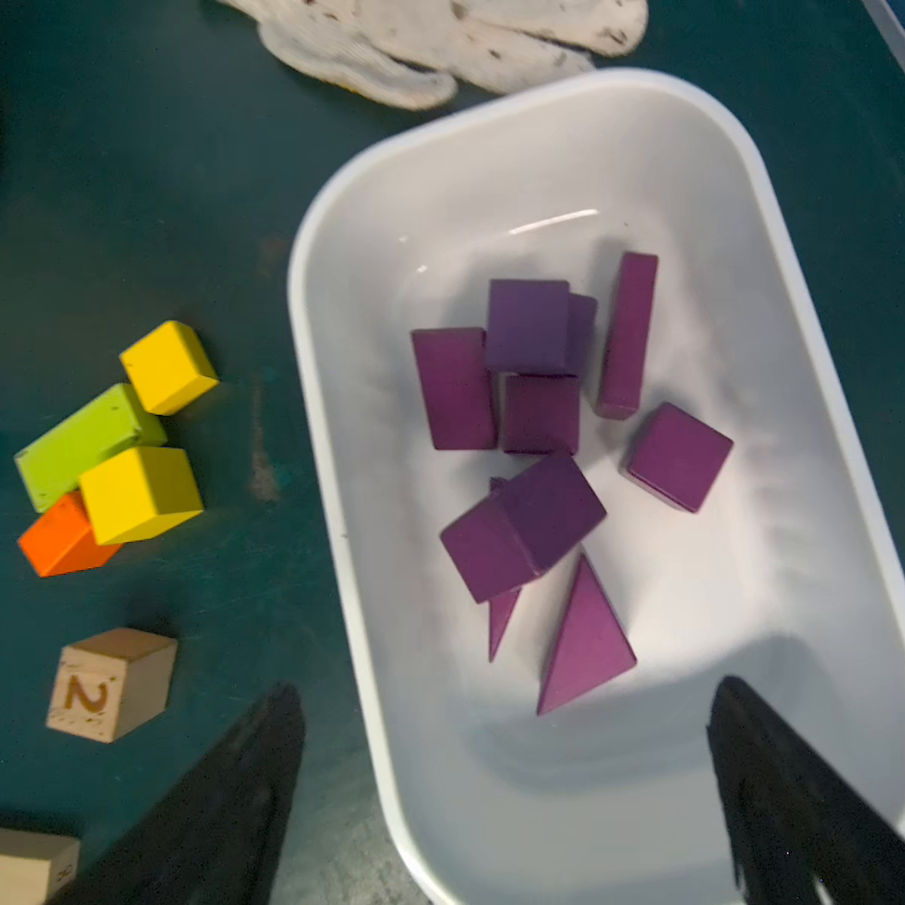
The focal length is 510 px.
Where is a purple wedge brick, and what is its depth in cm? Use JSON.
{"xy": [622, 378], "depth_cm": 19.3}
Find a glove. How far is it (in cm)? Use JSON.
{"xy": [345, 42], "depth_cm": 24.5}
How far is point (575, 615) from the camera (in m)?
0.186
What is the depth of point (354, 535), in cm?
16.7
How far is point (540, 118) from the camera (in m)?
0.180
